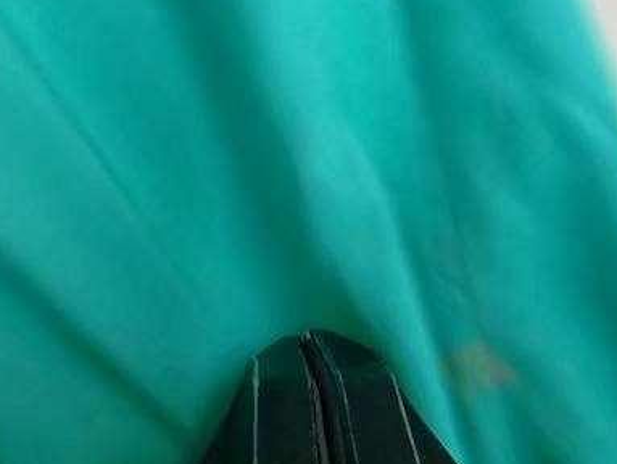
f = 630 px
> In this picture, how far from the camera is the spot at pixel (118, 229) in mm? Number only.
90
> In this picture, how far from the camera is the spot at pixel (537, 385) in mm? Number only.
85
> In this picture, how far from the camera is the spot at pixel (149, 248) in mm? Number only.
90
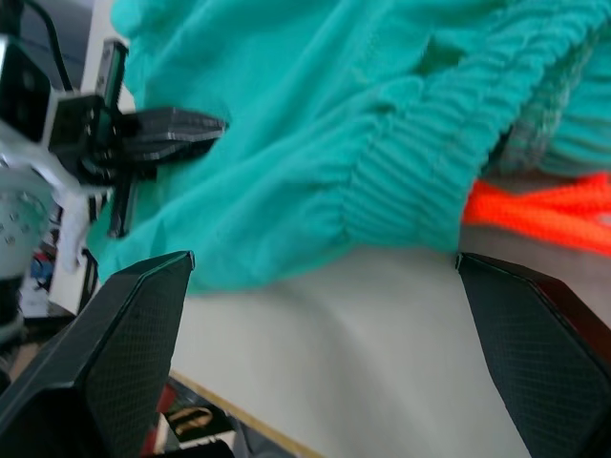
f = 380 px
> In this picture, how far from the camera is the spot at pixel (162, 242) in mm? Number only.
187
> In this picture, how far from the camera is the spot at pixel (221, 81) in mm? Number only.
191
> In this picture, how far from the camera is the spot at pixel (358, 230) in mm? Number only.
90
